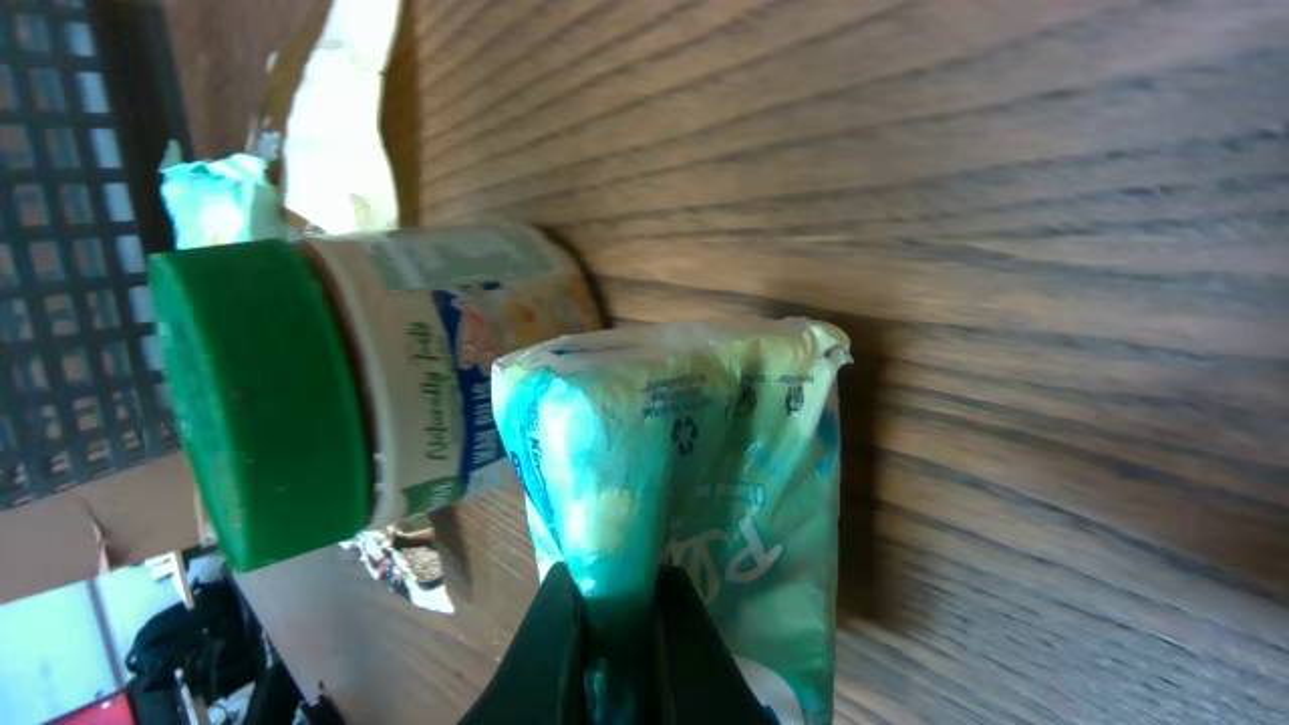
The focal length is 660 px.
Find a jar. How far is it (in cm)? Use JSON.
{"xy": [333, 335], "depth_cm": 11.8}
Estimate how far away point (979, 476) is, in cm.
10.1
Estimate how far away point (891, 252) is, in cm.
10.4
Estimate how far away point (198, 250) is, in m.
0.12
